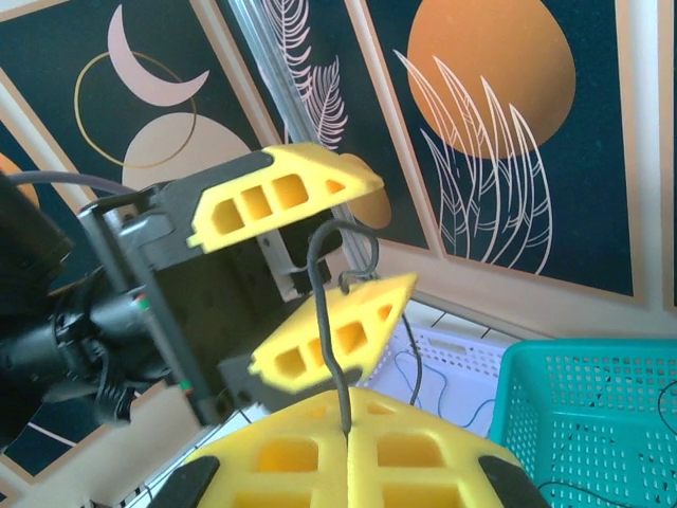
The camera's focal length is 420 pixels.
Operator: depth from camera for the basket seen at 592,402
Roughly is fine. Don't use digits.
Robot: Five hundred thirty-nine millimetres.
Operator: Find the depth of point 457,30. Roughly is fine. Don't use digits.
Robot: Four hundred ninety-eight millimetres.
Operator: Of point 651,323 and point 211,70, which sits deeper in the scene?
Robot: Point 211,70.
